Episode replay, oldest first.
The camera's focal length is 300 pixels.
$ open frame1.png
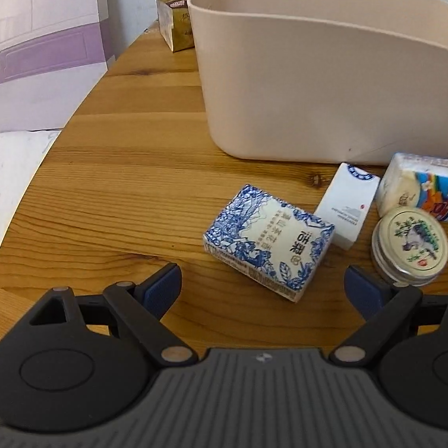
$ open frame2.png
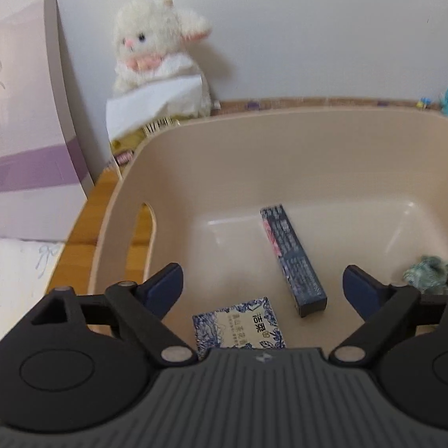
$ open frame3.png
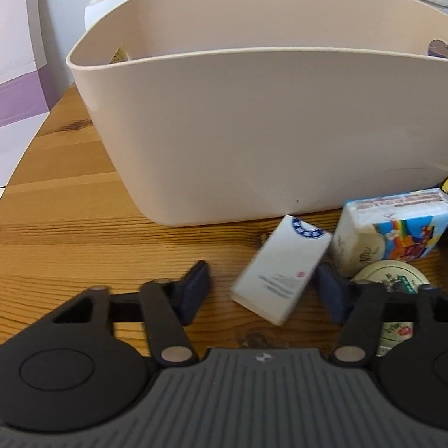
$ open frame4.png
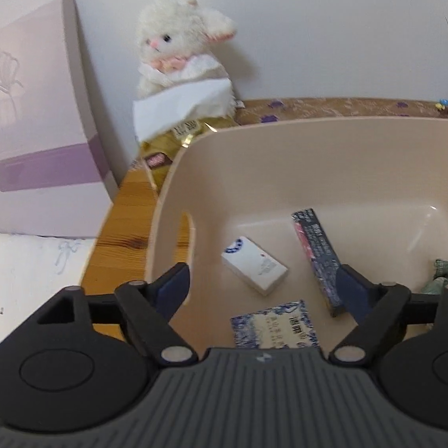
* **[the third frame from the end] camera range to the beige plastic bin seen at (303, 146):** 26.7 centimeters
